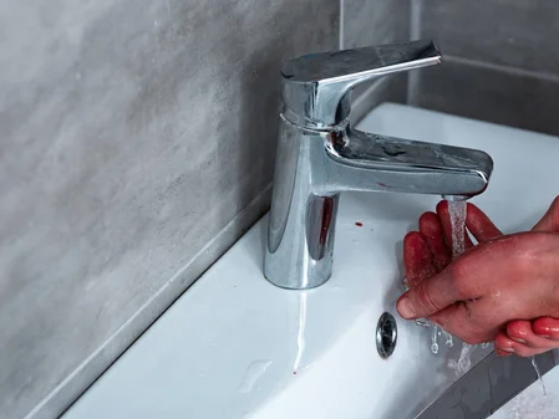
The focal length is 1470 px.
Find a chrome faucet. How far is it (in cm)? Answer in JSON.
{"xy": [346, 158], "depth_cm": 91.6}
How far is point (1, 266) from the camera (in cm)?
79.0
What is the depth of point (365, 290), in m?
0.992
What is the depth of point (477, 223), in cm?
102.5
